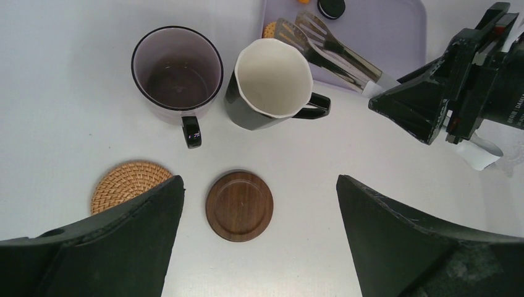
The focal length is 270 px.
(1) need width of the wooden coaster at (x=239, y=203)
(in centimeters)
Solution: My estimate is 9 centimeters.
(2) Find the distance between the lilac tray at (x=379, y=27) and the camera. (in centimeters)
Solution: 46 centimeters, roughly.
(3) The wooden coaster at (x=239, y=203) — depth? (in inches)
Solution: 14 inches.
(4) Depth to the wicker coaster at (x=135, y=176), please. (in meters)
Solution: Maybe 0.31 meters.
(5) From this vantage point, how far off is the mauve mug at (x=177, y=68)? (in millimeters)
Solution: Roughly 339 millimeters from the viewpoint.
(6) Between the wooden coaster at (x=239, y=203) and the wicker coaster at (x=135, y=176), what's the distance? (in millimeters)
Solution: Approximately 130 millimeters.
